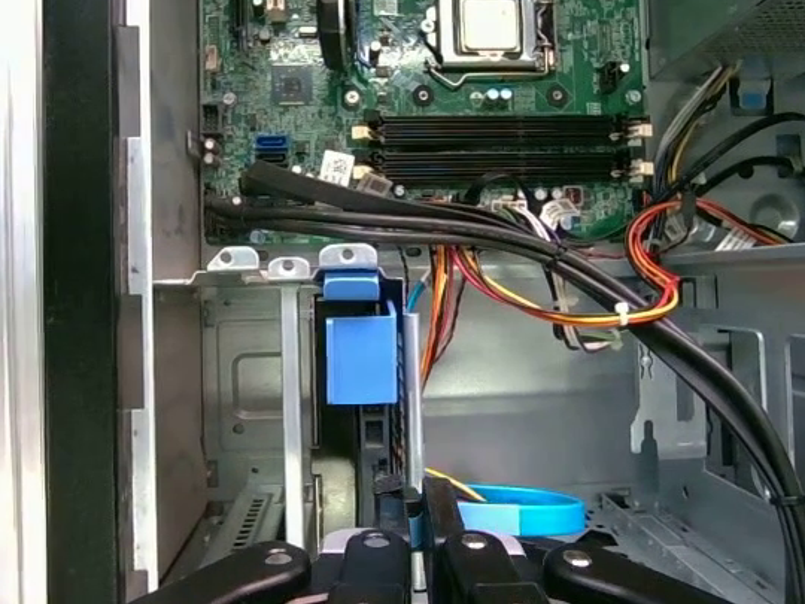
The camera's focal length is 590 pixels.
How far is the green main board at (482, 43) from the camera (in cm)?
33.0
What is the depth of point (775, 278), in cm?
23.2
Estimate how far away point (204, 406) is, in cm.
32.0
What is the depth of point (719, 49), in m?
0.30
